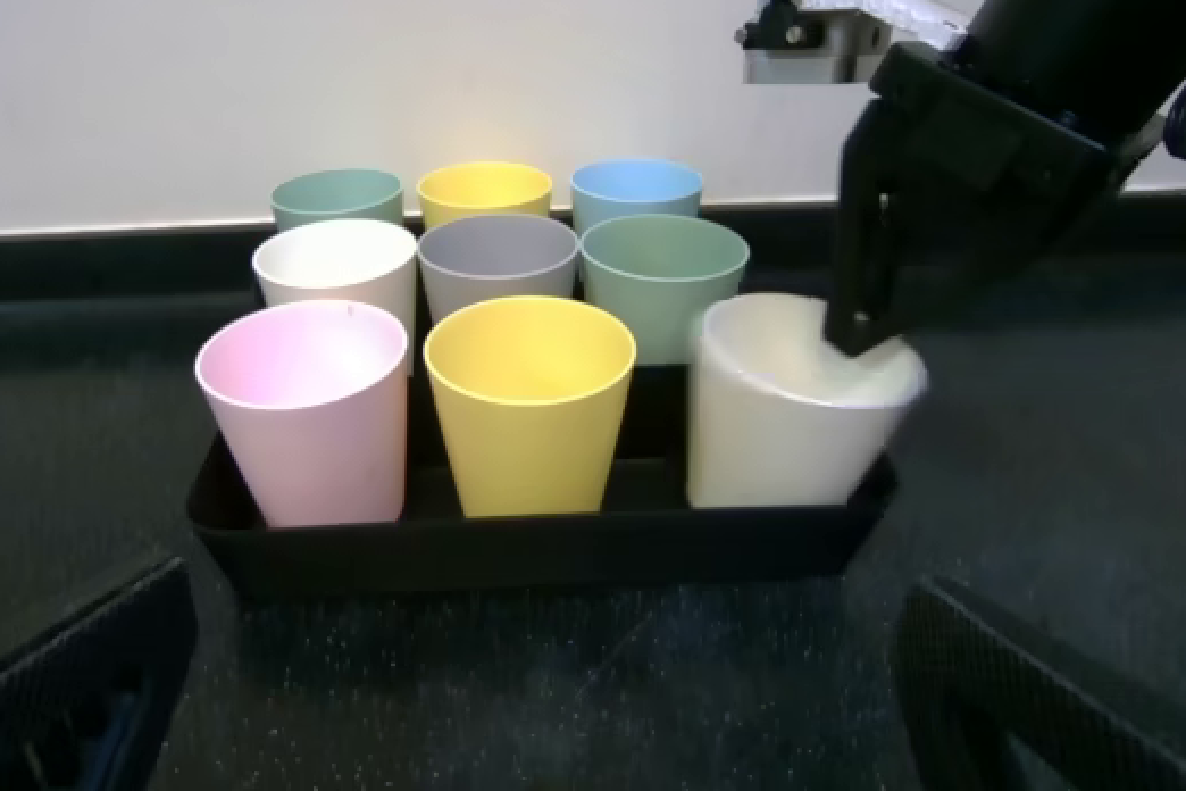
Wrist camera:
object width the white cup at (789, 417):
75 millimeters.
